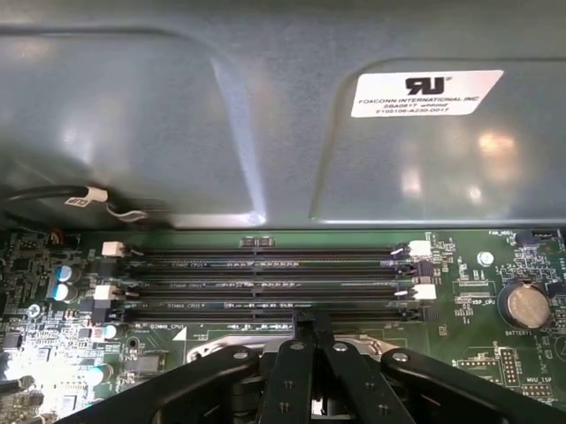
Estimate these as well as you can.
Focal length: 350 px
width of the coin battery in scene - 23 mm
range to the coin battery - 167 mm
